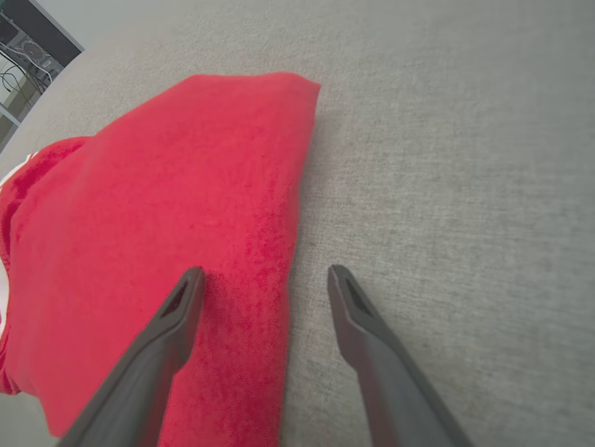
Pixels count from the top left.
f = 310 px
Q: How far away from the viewer does the point at column 122, row 157 sit?
A. 12.4 centimetres B. 26.8 centimetres
A: A. 12.4 centimetres
Q: So how far away from us is the point at column 455, row 40 in this picture?
A. 19.9 centimetres B. 13.6 centimetres
A: B. 13.6 centimetres
Q: Find out if the point at column 26, row 298 is farther than 30 centimetres from the camera
A. Yes B. No
A: B. No
Q: Depth of the point at column 408, row 135 from the viewer?
A. 3.8 centimetres B. 12.2 centimetres C. 2.1 centimetres D. 6.8 centimetres
A: B. 12.2 centimetres
